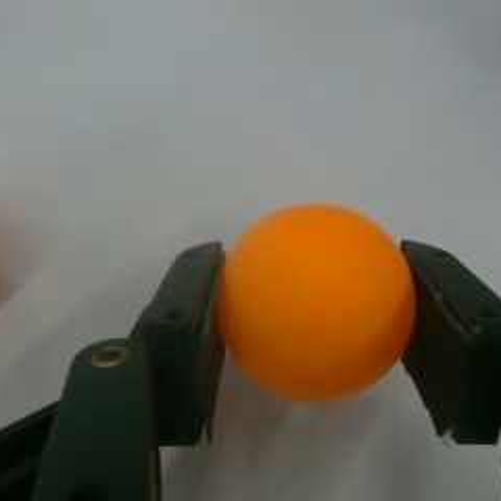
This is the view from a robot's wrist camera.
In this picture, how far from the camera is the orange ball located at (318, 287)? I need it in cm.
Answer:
7.5 cm.
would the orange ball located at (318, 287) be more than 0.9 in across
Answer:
Yes.
